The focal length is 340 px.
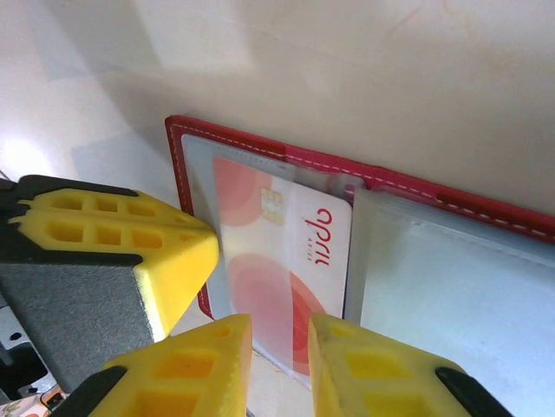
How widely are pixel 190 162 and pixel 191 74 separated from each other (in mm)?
30

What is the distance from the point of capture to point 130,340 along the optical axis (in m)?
0.112

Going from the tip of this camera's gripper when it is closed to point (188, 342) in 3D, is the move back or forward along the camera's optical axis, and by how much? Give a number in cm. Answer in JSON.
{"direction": "back", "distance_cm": 2.1}

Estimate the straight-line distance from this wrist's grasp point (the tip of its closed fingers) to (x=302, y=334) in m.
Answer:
0.032

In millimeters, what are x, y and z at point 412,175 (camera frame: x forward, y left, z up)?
(78, -31, 7)

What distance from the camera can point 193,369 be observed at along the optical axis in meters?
0.072

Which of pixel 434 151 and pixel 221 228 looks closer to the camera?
pixel 434 151

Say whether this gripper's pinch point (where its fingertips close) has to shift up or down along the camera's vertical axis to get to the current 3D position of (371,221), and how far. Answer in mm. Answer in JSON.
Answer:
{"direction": "up", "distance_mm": 30}

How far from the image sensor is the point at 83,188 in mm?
133

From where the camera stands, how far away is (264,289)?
12.7cm

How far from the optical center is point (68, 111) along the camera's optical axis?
0.681ft

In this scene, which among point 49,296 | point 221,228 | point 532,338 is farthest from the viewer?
point 221,228

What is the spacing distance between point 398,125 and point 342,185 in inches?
0.79

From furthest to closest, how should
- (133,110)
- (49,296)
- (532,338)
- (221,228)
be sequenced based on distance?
(133,110) > (221,228) > (49,296) > (532,338)

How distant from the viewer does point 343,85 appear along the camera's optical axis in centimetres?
8.0

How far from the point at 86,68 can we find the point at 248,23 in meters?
0.117

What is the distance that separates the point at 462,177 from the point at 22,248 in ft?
0.370

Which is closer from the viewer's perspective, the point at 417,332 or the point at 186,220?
the point at 417,332

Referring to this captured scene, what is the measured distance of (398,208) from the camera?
0.078 metres

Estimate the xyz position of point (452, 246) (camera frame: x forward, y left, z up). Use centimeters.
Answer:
(7.2, -3.7, -0.8)

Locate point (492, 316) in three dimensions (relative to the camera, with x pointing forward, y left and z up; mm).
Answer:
(71, -46, -23)

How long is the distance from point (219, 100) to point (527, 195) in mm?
87

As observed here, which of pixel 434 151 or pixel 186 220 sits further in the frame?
pixel 186 220

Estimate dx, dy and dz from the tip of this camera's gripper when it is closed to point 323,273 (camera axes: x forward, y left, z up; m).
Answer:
(0.008, -0.013, 0.014)

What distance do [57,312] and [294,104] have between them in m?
0.090

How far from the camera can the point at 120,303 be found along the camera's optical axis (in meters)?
0.104

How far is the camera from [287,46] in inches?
3.37
